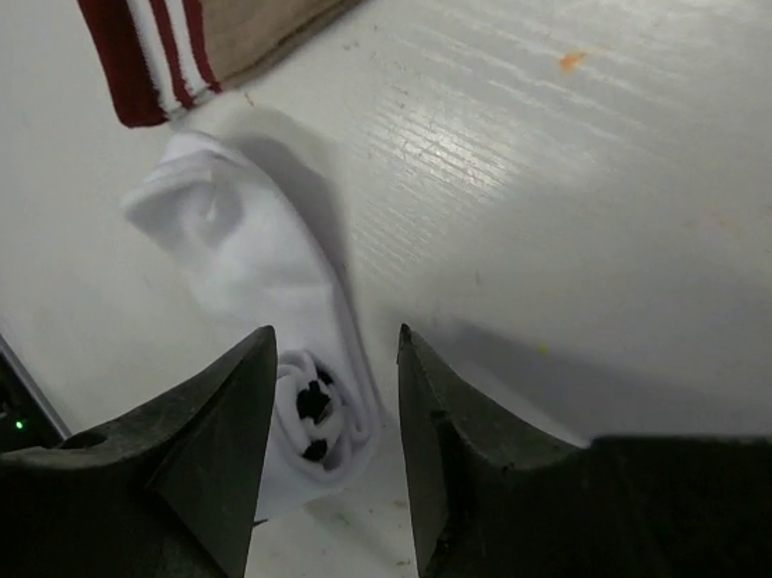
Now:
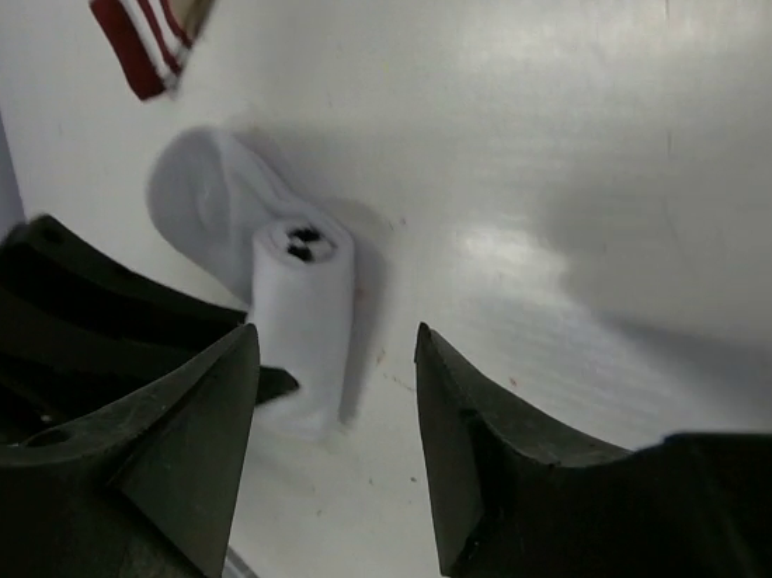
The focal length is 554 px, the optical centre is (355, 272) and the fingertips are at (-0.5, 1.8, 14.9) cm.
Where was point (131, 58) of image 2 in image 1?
[120, 66]
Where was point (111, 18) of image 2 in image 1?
out of view
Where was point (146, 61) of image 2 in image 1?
[145, 78]
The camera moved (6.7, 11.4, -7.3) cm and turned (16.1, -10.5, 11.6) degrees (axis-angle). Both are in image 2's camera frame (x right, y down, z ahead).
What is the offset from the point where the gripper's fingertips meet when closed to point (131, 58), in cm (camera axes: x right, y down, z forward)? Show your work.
Same point in image 1: (120, 66)
Lens distortion: small
With the camera's turn undone = (120, 66) rotated by (-16.1, 10.5, -11.6) degrees = (223, 272)
Shift in y = 272 − 58 = 214 px
Pixels from centre = 272 − 272 = 0 px
Depth = (focal length × move down − pixels from centre × move ahead) ÷ shift = (554 × 11.4 − 0 × (-7.3)) ÷ 214 = (6315.6 − 0) ÷ 214 = 6315.6 ÷ 214 = 29.5 cm
Right of the camera ≈ -12.1 cm
Down from the camera ≈ -11.5 cm
Offset = (right, down, depth) − fingertips = (-12.1, -11.5, 29.5) − (-0.5, 1.8, 14.9) = (-11.6, -13.3, 14.6) cm
Between the fingers? no
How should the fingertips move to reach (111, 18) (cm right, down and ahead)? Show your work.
Same point in image 1: out of view, so can't triangulate
Depth by eye ≈ 29.7 cm
Right of the camera ≈ -13.2 cm
Down from the camera ≈ -13.8 cm
Offset = (right, down, depth) − fingertips = (-13.2, -13.8, 29.7) − (-0.5, 1.8, 14.9) = (-12.7, -15.6, 14.8) cm
Between the fingers? no
